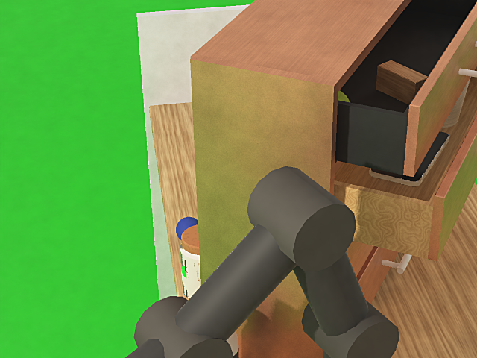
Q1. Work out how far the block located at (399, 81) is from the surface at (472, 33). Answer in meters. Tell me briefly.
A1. Looks like 0.12 m.

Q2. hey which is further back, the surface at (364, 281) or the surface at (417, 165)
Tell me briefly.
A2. Probably the surface at (364, 281).

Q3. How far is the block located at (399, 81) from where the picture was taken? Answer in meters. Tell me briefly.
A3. Estimated at 1.26 m.

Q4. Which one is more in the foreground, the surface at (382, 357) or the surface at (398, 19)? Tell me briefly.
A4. The surface at (382, 357), by the look of it.

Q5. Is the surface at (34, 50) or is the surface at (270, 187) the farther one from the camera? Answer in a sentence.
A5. The surface at (34, 50) is further.

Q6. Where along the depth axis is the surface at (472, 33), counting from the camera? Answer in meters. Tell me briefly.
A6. Close to 1.27 m.

